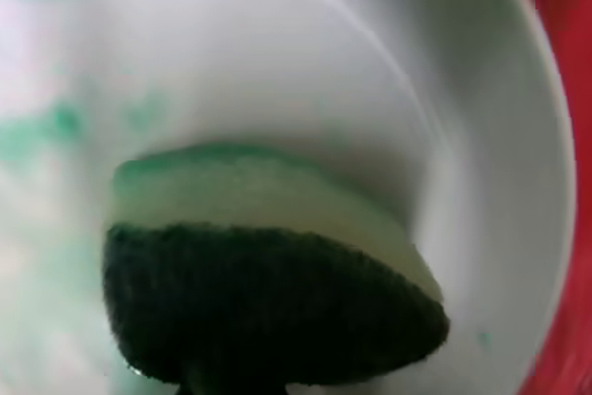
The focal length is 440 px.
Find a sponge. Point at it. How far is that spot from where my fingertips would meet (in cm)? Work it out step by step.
Where the fingertips would meet: at (230, 386), depth: about 9.5 cm
Sponge: at (266, 279), depth: about 7.3 cm
Forward = object depth - fingertip depth = 7.3 - 9.5 = -2.2 cm
Right of the fingertips: about 0.6 cm
Down from the fingertips: about -2.6 cm
Distance = sqrt(forward^2 + right^2 + down^2) = sqrt((-2.2)^2 + 0.6^2 + (-2.6)^2) = 3.5 cm
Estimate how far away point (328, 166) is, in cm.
8.9
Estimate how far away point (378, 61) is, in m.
0.081
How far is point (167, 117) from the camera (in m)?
0.077
